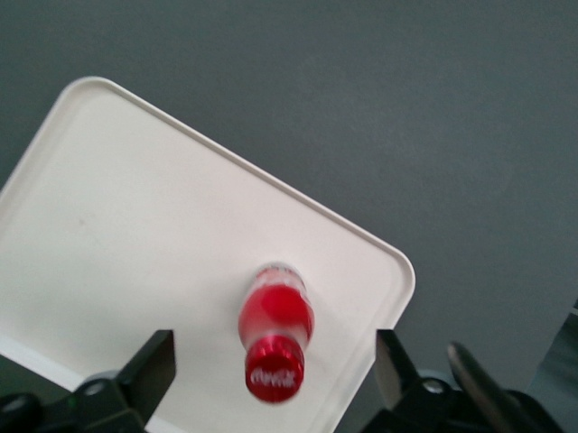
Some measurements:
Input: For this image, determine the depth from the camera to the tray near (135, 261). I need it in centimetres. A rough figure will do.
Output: 33 centimetres
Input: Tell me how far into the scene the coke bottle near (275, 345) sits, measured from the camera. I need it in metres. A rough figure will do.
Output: 0.20 metres
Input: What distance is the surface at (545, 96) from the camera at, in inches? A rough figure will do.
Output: 14 inches
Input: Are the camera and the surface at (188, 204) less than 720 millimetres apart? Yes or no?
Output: yes
